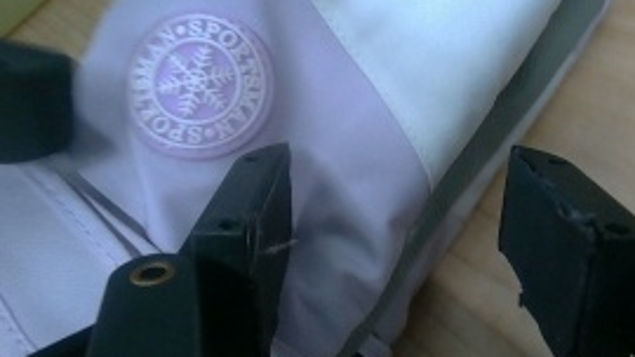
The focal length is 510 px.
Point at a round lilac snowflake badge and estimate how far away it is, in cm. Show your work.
Position in the image: (201, 88)
Opposite edges: (130, 71), (268, 102)
Apparent size = √((268 − 130)² + (102 − 71)²) = 141 px
True size ≈ 2.4 cm
Distance = focal length × true size ÷ apparent size = 510 × 2.4 ÷ 141 = 8.7 cm
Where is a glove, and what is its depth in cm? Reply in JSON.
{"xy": [344, 36], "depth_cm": 9.3}
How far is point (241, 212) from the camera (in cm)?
6.9
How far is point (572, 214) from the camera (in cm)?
7.4
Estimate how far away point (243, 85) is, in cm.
8.7
